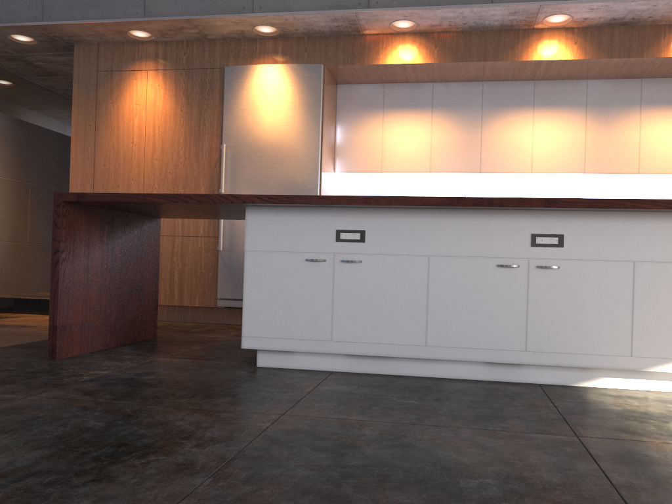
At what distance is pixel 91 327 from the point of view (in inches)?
143

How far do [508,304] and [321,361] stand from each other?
1066mm

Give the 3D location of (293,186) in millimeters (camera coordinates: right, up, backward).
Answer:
(-618, 724, -5350)

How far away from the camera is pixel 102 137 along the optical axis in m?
5.72

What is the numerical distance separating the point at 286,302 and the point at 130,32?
12.1 feet

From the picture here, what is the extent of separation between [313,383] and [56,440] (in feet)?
4.15

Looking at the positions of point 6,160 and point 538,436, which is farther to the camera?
point 6,160

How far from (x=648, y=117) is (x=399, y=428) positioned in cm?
462

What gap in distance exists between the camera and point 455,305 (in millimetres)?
3083

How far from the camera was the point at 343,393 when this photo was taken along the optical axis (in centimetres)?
269

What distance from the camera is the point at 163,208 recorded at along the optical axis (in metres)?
3.59

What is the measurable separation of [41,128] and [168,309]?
309 cm

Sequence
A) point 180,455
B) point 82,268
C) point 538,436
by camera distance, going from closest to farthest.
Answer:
point 180,455, point 538,436, point 82,268

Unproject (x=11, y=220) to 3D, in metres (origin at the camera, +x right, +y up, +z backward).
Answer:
(-3.91, 0.49, -6.50)

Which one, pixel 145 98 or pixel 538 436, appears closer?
pixel 538 436

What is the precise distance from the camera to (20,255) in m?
6.66

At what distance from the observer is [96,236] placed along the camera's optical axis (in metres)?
3.66

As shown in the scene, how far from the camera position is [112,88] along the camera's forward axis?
18.7 ft

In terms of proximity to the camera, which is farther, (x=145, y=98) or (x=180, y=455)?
(x=145, y=98)

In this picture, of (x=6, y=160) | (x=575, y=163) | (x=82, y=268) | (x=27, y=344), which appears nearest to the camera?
(x=82, y=268)

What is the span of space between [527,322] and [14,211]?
5.99 m

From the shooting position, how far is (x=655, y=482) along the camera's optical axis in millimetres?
1654

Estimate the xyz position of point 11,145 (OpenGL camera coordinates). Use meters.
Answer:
(-3.89, 1.33, -6.47)
